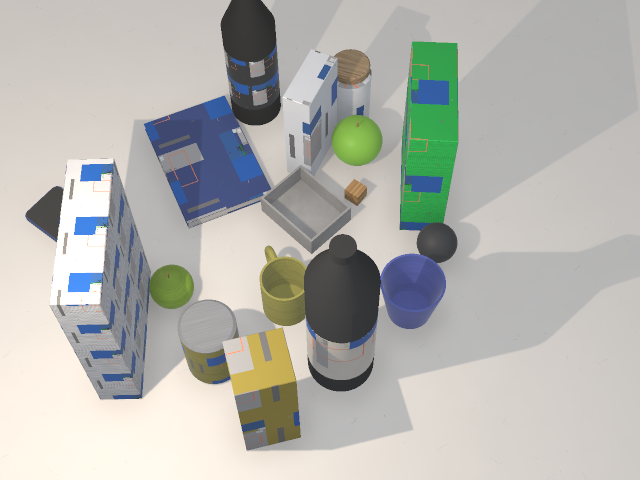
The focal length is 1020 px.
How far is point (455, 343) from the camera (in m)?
1.374
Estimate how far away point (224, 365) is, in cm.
130.2
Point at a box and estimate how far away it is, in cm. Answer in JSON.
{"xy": [310, 112], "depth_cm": 136.5}
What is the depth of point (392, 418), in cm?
132.2
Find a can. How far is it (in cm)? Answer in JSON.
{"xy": [207, 338], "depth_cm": 126.1}
